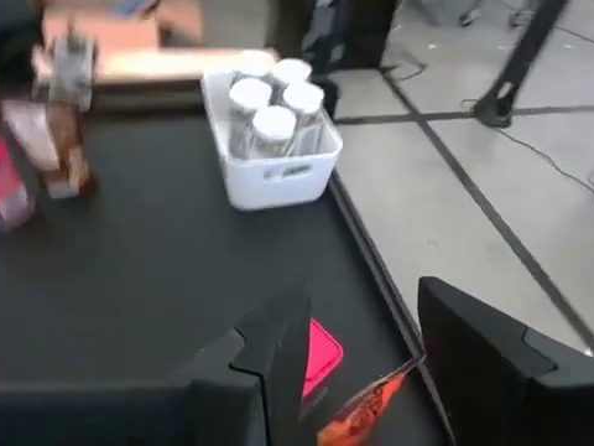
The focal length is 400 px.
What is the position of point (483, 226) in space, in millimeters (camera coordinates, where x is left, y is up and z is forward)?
(-833, -14, 1733)

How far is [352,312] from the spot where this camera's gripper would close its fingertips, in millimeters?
324

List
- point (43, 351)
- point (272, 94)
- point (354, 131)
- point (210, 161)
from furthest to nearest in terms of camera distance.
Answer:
point (354, 131)
point (210, 161)
point (272, 94)
point (43, 351)

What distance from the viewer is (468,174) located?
197.0 cm

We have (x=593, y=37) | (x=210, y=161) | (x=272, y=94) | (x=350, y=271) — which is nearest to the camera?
(x=350, y=271)

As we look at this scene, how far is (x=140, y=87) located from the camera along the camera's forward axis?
616 mm

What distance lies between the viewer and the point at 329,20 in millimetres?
2086

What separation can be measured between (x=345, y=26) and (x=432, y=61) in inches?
33.84

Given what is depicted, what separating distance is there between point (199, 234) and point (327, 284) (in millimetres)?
156

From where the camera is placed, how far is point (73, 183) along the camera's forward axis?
1.554ft

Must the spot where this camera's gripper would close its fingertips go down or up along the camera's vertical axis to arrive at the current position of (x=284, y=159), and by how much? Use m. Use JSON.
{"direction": "up", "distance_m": 0.090}

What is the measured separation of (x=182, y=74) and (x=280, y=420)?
661 millimetres

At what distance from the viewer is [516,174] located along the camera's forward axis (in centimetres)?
201.8

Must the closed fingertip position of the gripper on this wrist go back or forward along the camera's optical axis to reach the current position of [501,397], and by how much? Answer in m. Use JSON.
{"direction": "back", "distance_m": 0.046}

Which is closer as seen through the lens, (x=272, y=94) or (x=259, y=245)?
(x=259, y=245)

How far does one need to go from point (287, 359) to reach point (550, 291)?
1.783m

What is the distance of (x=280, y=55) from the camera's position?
2299 millimetres

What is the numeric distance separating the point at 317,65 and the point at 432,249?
1271 mm

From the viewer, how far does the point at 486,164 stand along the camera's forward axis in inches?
80.51

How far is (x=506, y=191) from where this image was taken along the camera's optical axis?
190.9 centimetres

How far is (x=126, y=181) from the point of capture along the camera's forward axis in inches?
20.00

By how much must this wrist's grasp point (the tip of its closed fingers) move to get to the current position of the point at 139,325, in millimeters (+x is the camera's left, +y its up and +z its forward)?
(167, -78, 281)

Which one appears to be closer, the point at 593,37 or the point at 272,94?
the point at 272,94

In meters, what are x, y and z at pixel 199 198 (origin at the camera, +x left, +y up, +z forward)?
(0.119, 0.030, 0.504)

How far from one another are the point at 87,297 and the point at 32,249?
88 mm

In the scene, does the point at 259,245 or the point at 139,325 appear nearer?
the point at 139,325

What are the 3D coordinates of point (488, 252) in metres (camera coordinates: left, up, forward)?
(-0.807, -0.123, 1.634)
